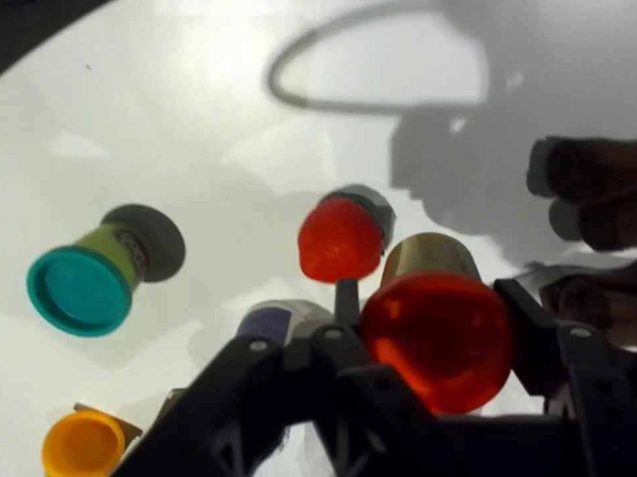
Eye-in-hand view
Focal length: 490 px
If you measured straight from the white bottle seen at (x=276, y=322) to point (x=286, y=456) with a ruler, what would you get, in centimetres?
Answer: Somewhere around 15 cm.
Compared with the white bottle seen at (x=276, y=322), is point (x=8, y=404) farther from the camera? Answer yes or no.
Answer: yes
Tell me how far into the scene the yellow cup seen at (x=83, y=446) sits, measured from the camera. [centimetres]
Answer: Its depth is about 34 cm.
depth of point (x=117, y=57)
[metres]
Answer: I'd say 0.25 m.
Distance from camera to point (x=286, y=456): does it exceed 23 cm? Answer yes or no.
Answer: yes
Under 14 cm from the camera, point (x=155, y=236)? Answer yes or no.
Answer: no
